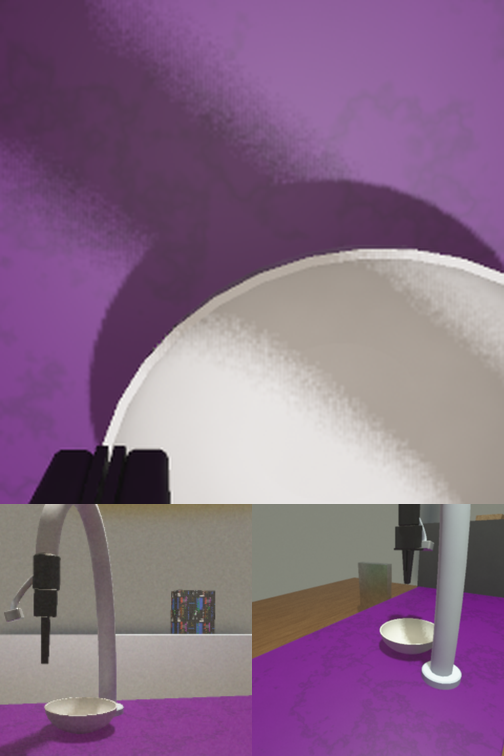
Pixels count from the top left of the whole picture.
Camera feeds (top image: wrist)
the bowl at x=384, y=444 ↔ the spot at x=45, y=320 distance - 0.146 metres.
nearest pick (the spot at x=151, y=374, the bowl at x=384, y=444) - The spot at x=151, y=374.
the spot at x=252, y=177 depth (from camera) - 0.268 metres.
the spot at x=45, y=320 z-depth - 0.279 metres.
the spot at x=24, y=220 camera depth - 0.267 metres.
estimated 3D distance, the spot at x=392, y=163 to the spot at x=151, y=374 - 0.116 metres.
